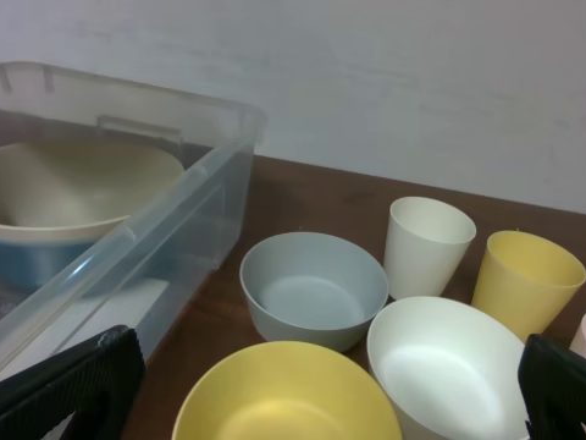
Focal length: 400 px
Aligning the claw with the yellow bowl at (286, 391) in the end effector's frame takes 0.026 m left and 0.142 m down.
